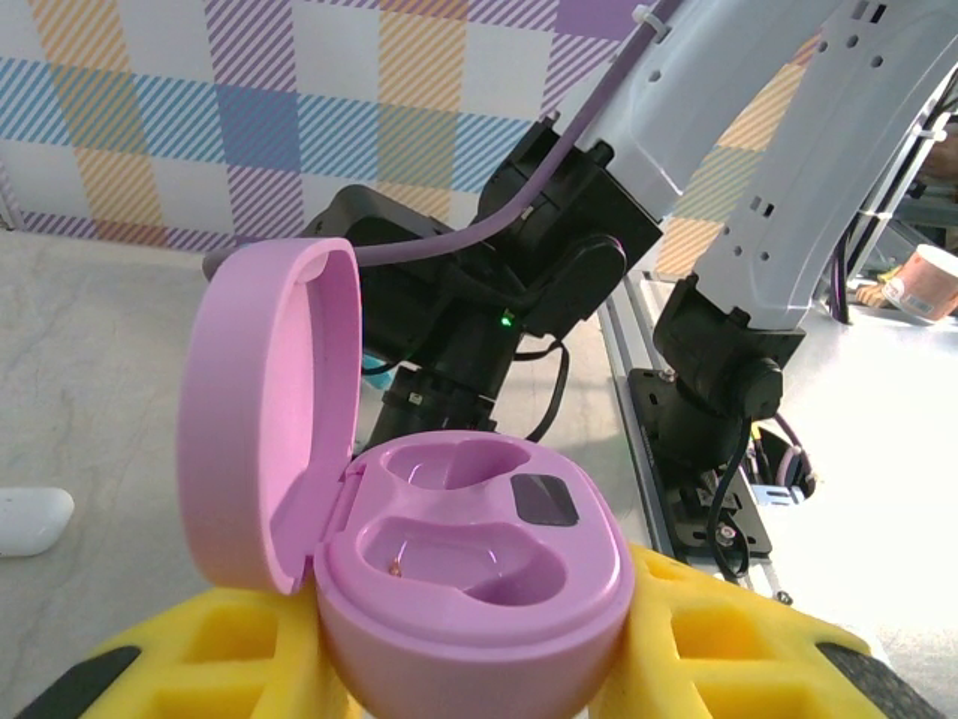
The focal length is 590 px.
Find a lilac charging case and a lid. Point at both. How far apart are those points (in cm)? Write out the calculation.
Lilac charging case: at (467, 554), depth ~ 7.4 cm
Lid: at (304, 393), depth ~ 9.4 cm
Difference in the image plane ~ 3.3 cm
Depth difference = 9.4 - 7.4 = 2.0 cm
Distance = sqrt(difference in the image plane**2 + depth difference**2) = sqrt(3.3**2 + 2.0**2) = 3.9 cm
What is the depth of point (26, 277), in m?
0.583
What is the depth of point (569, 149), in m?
0.266
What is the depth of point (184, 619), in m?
0.066
